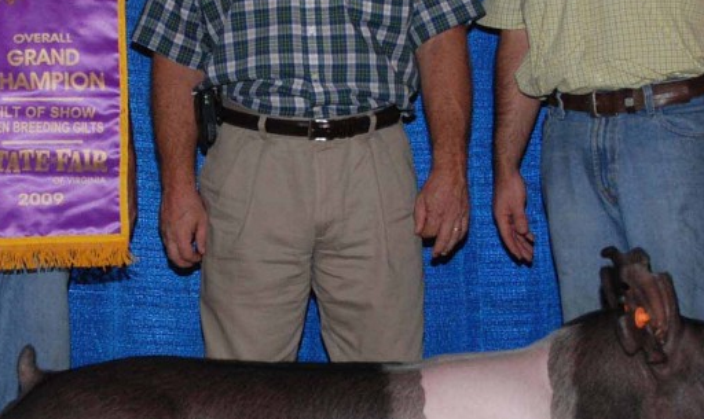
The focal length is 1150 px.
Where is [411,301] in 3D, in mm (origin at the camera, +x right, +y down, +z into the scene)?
(191, 294, 3654)

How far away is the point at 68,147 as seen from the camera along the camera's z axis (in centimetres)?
319

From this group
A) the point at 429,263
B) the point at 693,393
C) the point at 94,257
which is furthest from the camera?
the point at 429,263

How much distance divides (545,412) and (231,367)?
732 mm

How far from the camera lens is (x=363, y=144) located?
364 centimetres

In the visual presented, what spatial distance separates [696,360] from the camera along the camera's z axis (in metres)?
2.72

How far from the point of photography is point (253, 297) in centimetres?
359

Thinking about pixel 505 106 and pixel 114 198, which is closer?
pixel 114 198

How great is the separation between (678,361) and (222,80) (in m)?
1.73

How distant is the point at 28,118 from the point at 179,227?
0.66m

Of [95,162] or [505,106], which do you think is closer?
[95,162]

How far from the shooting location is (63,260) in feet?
10.5

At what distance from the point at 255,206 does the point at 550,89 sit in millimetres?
993

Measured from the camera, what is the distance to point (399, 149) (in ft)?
12.2

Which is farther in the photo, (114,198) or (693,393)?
(114,198)

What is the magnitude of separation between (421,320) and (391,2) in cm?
103

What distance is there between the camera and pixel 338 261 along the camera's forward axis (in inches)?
144

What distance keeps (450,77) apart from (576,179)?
58 centimetres

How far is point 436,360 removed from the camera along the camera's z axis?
277 centimetres

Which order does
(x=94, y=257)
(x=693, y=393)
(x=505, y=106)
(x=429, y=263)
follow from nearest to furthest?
(x=693, y=393) < (x=94, y=257) < (x=505, y=106) < (x=429, y=263)

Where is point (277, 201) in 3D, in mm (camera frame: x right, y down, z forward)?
(-235, -26, 3596)

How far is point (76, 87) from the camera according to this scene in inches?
126

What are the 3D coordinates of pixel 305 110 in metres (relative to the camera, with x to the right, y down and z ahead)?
(-0.15, -0.31, 3.63)
